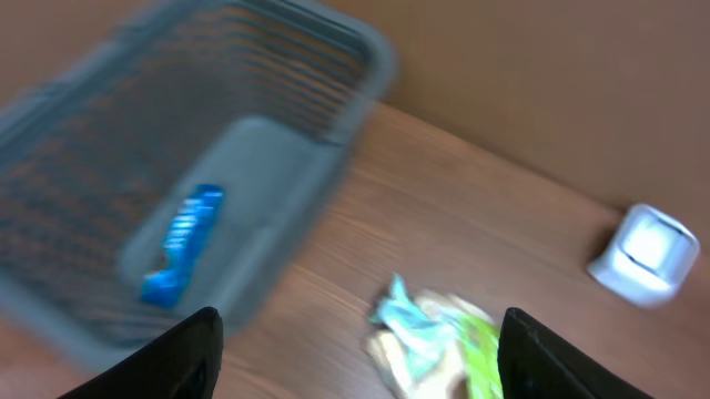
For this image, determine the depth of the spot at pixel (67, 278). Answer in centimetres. 38.5 centimeters
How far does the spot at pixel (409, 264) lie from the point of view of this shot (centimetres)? 59.5 centimeters
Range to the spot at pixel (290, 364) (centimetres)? 51.8 centimeters
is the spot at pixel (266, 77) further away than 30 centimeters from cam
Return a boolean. true
